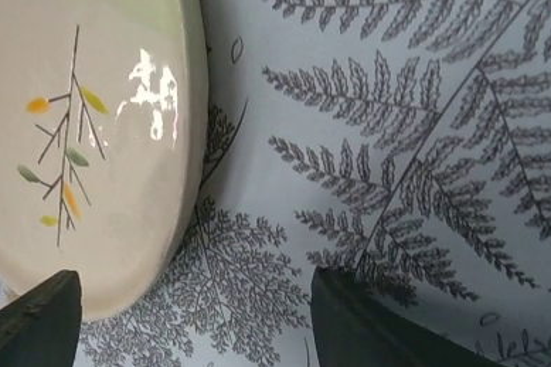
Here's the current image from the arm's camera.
Report fingertip-to-plate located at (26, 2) range. [centimeters] A rough figure will do. Digits only.
Answer:
12
